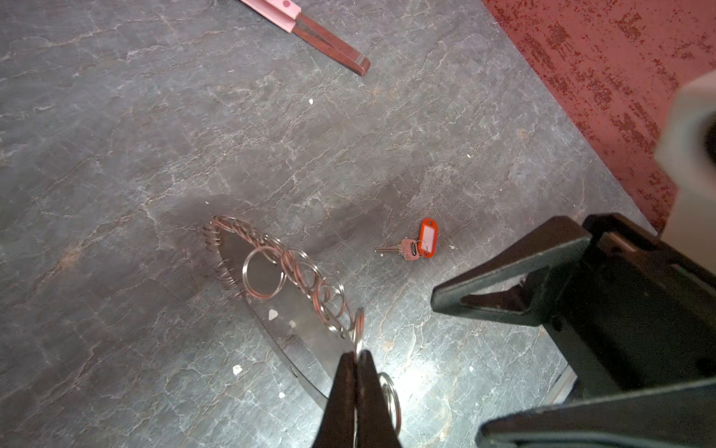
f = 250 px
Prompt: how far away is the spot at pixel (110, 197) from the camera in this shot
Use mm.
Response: About 229 millimeters.

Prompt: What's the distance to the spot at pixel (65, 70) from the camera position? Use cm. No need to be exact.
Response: 25 centimeters from the camera.

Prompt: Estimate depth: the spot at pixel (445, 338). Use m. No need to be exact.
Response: Roughly 0.27 meters from the viewpoint.

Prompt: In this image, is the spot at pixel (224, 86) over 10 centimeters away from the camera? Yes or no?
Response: Yes.

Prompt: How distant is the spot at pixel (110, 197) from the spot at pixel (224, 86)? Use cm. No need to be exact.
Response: Estimated: 16 centimeters.

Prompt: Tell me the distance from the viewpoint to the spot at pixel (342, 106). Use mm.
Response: The spot at pixel (342, 106) sits about 334 millimeters away.

